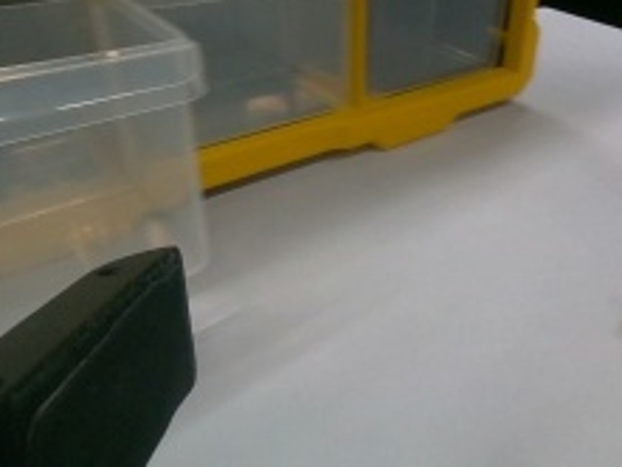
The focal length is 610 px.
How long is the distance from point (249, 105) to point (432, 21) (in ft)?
0.391

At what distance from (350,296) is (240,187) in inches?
3.85

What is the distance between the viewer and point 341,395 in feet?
0.656

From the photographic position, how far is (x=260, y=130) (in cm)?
30.7

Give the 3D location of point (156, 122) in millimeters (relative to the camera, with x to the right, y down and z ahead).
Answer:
(-43, -31, 181)

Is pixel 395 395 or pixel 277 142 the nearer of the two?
pixel 395 395

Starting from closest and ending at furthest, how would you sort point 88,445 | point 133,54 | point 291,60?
point 88,445, point 133,54, point 291,60

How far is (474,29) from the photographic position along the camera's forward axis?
0.357 metres

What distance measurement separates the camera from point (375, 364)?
0.210m

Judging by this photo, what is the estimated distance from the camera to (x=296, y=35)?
29.4cm

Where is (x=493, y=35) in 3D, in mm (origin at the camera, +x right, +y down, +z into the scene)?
(115, -126, 370)

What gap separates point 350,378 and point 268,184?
13.4cm

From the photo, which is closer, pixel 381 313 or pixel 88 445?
pixel 88 445

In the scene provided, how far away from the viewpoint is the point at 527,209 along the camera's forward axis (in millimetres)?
288

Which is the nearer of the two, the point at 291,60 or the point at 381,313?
the point at 381,313

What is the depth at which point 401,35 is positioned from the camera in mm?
328

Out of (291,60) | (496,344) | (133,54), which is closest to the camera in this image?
(133,54)

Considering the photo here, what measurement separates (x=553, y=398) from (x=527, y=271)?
0.068 metres

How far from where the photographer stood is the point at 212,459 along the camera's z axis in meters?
0.184

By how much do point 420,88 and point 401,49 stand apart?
2.9 centimetres

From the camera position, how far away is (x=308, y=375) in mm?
208

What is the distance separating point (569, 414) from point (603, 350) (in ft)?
0.117

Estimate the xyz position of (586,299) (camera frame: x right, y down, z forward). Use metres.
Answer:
(0.111, 0.027, 0.232)
